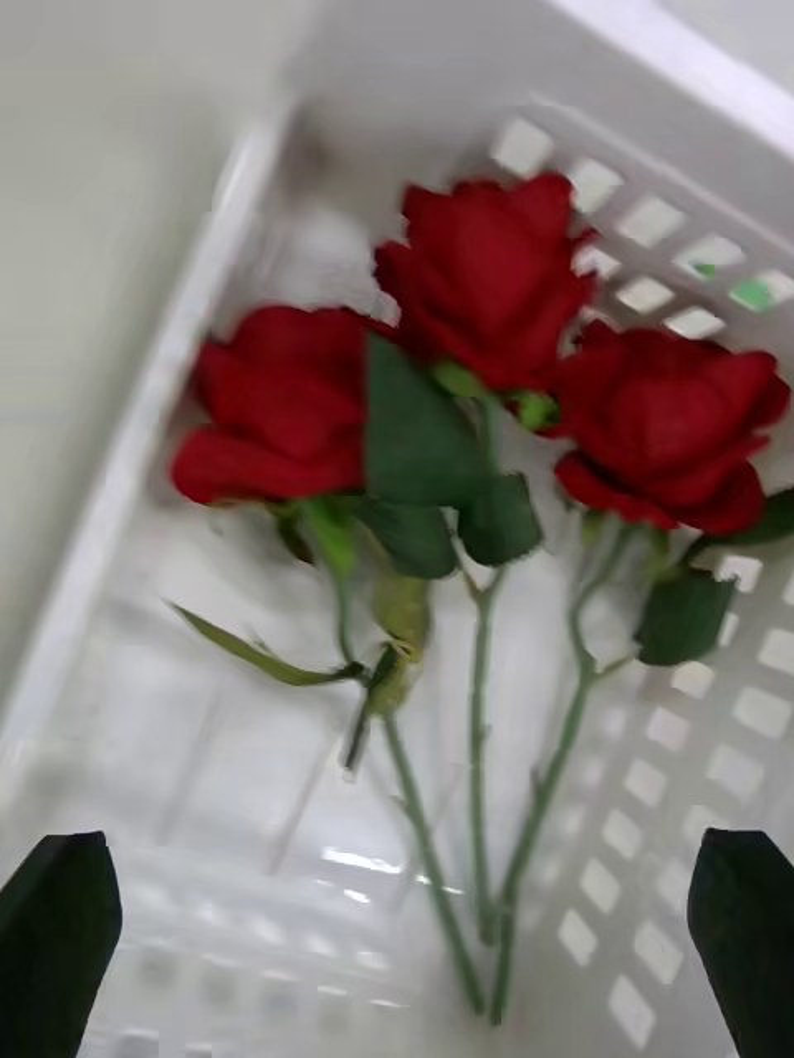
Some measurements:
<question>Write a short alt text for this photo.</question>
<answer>Three red roses with green stems lie in a white plastic basket, seen from a gripper's camera.</answer>
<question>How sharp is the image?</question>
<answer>Somewhat blurry and soft</answer>
<question>Camera-to-red flowers at (480, 346) range?</question>
<answer>Approx. 8.0 inches</answer>
<question>Looking at the picture, what's the actual width of the red flowers at (480, 346)?</question>
<answer>Approx. 2.4 inches</answer>
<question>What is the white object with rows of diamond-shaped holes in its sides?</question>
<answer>A plastic basket</answer>
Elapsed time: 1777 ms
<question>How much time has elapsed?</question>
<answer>The elapsed time is 1777 ms.</answer>
